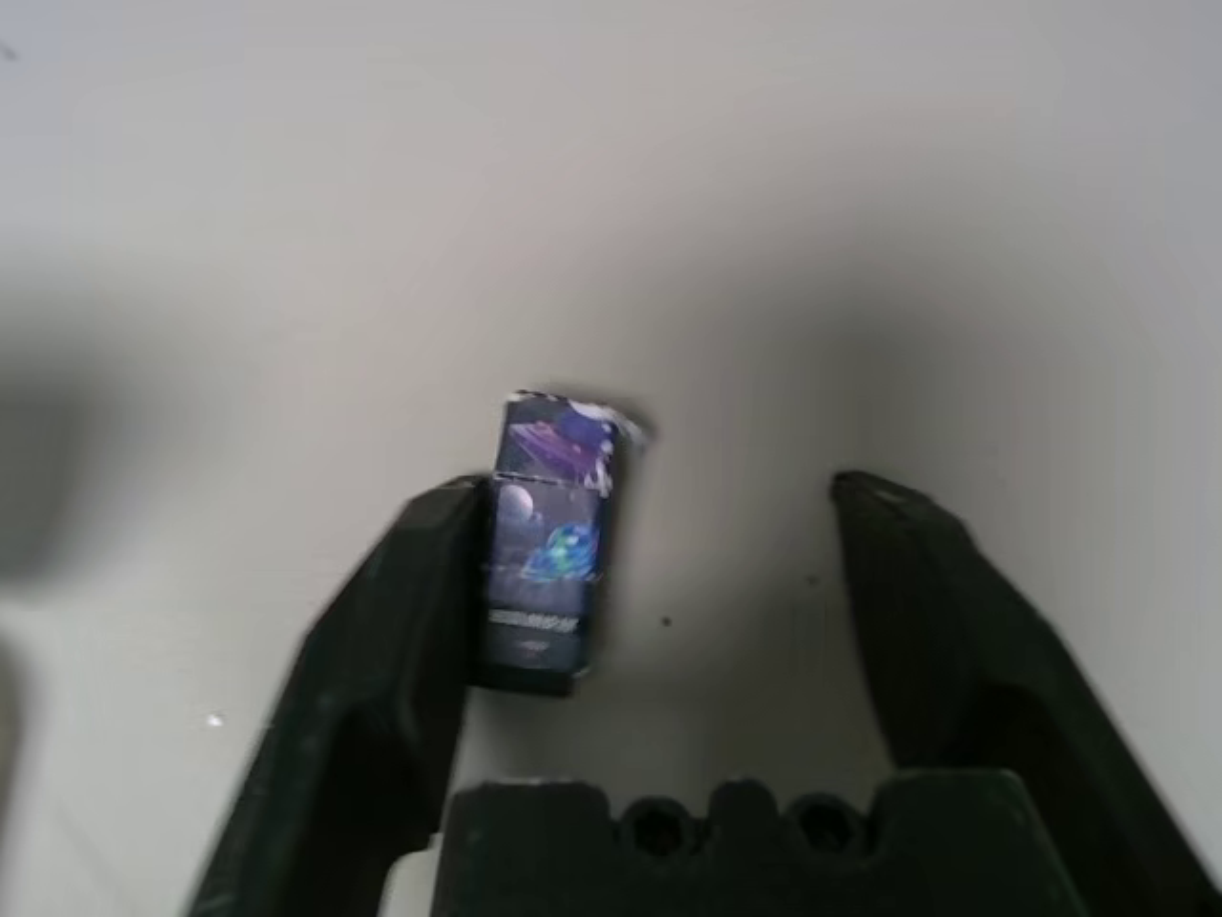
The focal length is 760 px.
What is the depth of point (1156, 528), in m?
0.120
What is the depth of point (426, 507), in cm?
10.3
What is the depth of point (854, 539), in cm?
10.9
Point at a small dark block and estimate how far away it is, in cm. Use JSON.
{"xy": [545, 533], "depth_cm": 10.8}
